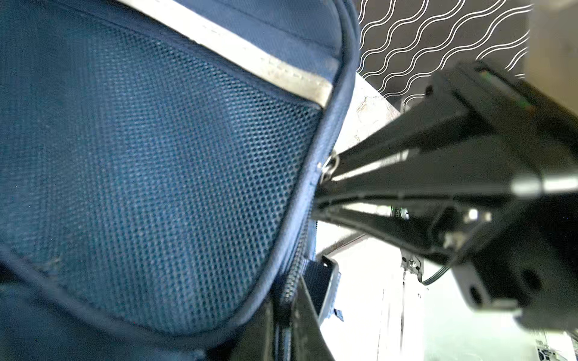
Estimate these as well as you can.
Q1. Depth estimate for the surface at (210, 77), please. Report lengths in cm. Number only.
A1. 8.6

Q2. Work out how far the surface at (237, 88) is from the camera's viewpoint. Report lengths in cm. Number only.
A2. 8.4

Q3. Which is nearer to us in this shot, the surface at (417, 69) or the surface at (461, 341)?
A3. surface at (461, 341)

